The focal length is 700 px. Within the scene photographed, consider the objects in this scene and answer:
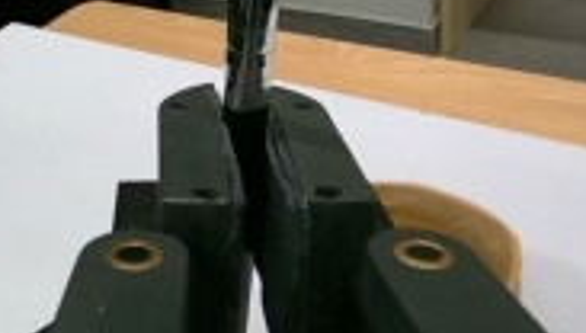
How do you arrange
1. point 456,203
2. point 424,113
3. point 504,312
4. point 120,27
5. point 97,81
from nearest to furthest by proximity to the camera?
1. point 504,312
2. point 456,203
3. point 424,113
4. point 97,81
5. point 120,27

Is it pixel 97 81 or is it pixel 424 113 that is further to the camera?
pixel 97 81

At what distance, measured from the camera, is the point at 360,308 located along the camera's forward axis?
0.080 m

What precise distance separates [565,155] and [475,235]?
161mm

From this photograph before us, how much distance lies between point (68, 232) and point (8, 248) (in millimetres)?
36

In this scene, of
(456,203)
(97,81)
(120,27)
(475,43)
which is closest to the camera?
(456,203)

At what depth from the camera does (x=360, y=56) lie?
548mm

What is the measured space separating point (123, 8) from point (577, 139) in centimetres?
42.2

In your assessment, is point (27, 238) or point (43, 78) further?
point (43, 78)

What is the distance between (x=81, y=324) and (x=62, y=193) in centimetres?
38.3

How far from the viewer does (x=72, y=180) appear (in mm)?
431

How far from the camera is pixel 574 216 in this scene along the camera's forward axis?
1.229ft

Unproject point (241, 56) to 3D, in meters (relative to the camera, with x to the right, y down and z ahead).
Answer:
(-0.007, -0.015, 0.094)

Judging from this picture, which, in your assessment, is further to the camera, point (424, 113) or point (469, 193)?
point (424, 113)

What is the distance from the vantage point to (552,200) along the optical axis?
15.16 inches

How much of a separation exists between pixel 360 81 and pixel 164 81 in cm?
14.4

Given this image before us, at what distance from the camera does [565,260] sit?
354 mm

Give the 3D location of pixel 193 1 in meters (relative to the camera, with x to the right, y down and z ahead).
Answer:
(-0.268, -0.445, 1.835)

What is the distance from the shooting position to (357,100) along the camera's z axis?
47.1 cm

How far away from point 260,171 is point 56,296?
0.949 ft

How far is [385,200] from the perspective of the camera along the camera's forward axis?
0.290 metres

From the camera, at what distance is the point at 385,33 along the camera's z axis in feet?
5.387

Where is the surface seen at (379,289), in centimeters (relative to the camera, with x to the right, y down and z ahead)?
(0.8, 1.2, 7.2)
